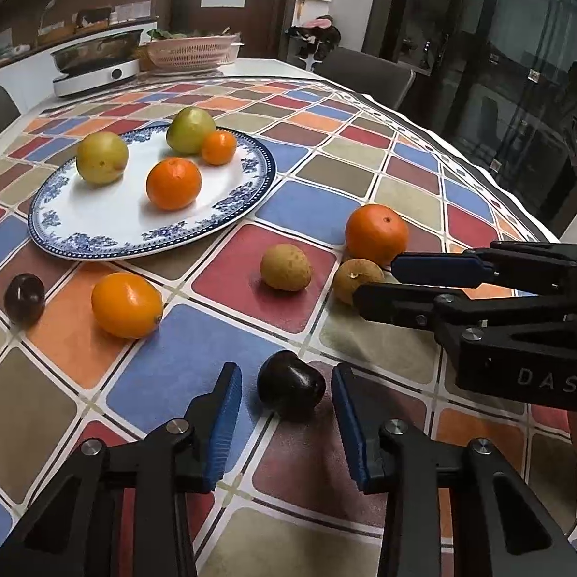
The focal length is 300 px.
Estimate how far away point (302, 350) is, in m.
0.144
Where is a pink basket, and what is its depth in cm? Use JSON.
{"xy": [186, 53], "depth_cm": 49.6}
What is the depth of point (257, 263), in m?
0.177
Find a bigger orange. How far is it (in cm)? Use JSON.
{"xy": [376, 232], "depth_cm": 16.6}
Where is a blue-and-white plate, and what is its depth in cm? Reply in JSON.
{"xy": [78, 219], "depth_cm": 17.7}
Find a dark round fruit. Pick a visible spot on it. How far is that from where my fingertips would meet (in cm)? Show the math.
Where the fingertips would meet: at (285, 373), depth ≈ 13.1 cm
Dark round fruit: at (290, 387), depth ≈ 10.9 cm
Ahead = object depth − fingertip depth = 10.9 − 13.1 = -2.2 cm
Right of the fingertips ≈ 0.2 cm
Down from the fingertips ≈ 0.0 cm
Total distance = √(ahead² + right² + down²) = √((-2.2)² + 0.2² + 0.0²) = 2.2 cm
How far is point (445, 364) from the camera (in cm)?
14.8
